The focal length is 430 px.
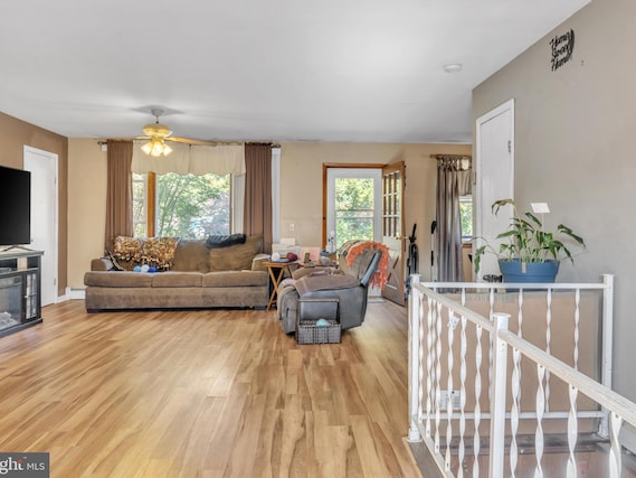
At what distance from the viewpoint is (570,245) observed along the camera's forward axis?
8.74 feet

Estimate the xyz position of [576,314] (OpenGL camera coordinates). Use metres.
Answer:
(1.39, -0.40, -2.27)

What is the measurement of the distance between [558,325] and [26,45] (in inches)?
159

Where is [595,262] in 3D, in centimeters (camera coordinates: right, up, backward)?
(161, -14, -246)

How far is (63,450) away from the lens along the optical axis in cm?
216

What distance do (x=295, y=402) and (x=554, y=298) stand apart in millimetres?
1661

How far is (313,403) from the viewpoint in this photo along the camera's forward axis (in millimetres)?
2728

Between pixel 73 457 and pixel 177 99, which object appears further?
pixel 177 99

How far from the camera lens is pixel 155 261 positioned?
6.09m

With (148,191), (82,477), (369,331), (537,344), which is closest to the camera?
(82,477)

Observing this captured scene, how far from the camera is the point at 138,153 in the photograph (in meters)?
6.49

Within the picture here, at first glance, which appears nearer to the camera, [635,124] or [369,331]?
[635,124]

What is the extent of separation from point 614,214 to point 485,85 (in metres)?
1.97

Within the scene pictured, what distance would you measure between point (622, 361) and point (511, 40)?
2201 mm

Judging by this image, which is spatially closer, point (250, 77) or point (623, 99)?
point (623, 99)

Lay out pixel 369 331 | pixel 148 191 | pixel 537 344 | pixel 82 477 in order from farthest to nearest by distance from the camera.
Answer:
pixel 148 191
pixel 369 331
pixel 537 344
pixel 82 477

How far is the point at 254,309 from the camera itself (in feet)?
18.8

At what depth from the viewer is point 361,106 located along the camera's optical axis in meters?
4.76

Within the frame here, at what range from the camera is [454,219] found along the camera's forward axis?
6566 millimetres

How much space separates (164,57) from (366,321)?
348 cm

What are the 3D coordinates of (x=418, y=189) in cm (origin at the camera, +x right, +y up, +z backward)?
(158, 77, -672)

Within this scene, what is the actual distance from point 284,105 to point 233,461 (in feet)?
12.0

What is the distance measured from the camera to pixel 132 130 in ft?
19.5
